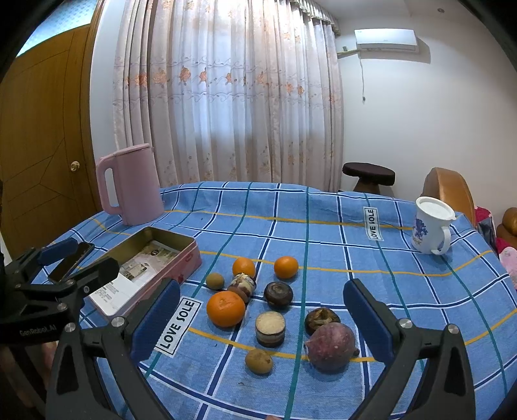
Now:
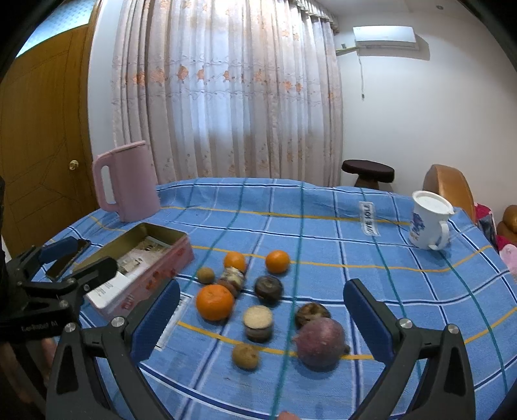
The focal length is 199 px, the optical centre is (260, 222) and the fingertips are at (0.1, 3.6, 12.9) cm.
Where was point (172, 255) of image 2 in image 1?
[180, 260]
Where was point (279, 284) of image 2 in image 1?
[289, 290]
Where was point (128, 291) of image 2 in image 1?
[136, 298]
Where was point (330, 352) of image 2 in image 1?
[341, 356]
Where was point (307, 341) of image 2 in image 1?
[319, 345]
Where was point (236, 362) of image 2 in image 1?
[250, 367]
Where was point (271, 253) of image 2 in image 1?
[280, 258]
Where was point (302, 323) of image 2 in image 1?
[313, 328]
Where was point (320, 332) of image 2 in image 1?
[332, 337]
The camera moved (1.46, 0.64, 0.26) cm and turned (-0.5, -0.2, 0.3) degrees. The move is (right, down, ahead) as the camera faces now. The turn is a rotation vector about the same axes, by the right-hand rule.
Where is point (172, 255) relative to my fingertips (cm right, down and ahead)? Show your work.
In image 1: (180, 260)
Lens distortion: small
With the camera's turn undone = (180, 260) rotated by (0.5, 0.2, -0.3) degrees = (181, 259)
Parallax in x = 181 − 172 = 9 px, too small to triangulate
Estimated depth ≈ 28.2 cm
Right of the camera ≈ -13.6 cm
Down from the camera ≈ 5.0 cm
From the fingertips = (right, down, depth) − fingertips = (-13.6, 5.0, 28.2) − (0.1, 3.6, 12.9) = (-13.7, 1.4, 15.3) cm
Is that point where the fingertips would close? no
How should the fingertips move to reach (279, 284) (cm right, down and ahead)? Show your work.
In image 1: (289, 290)
Lens distortion: small
With the camera's turn undone = (289, 290) rotated by (0.5, 0.2, -0.3) degrees = (290, 288)
Parallax in x = 290 − 279 = 11 px
Pixels from centre = 290 − 260 = 30 px
Depth = (focal length × move right − pixels from centre × move ahead) / parallax = (199 × 1.46 − 30 × 0.26) / 11 = (290.54 − 7.8) / 11 = 282.74 / 11 = 25.7 cm
Right of the camera ≈ 2.6 cm
Down from the camera ≈ 8.4 cm
From the fingertips = (right, down, depth) − fingertips = (2.6, 8.4, 25.7) − (0.1, 3.6, 12.9) = (2.5, 4.8, 12.8) cm
Is that point where the fingertips would close? no
